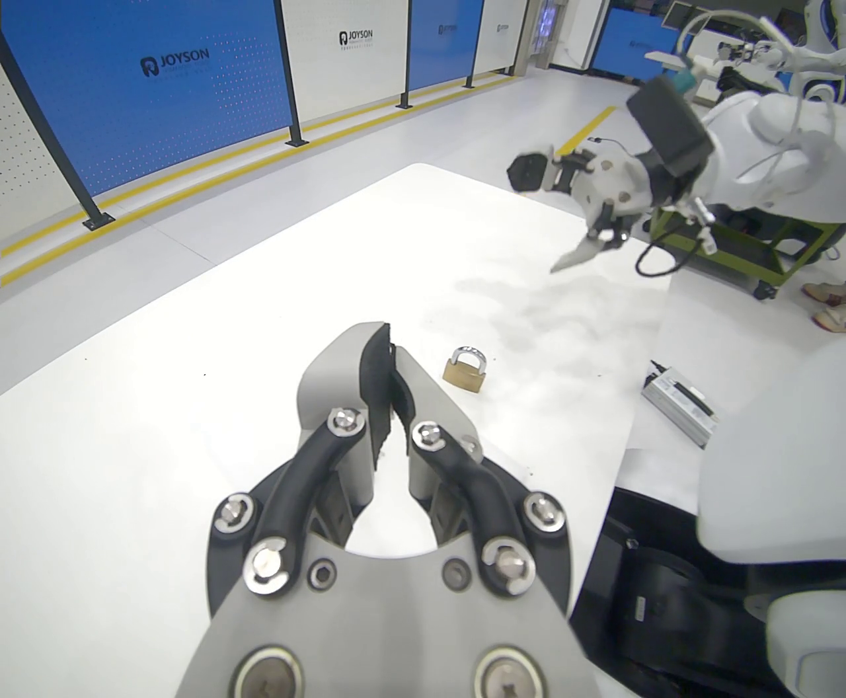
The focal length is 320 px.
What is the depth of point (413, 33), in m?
2.763
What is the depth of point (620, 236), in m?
0.314
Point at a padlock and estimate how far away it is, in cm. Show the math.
Location: (466, 371)
Edges: (447, 360), (485, 374)
Span in the image = √((485 − 447)² + (374 − 360)²) = 40 px
True span ≈ 4.3 cm
Depth = focal length × true span / span in the image = 320 × 4.3 / 40 = 34.4 cm
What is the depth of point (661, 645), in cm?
47.2
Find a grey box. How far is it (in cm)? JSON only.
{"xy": [681, 402], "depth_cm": 110.5}
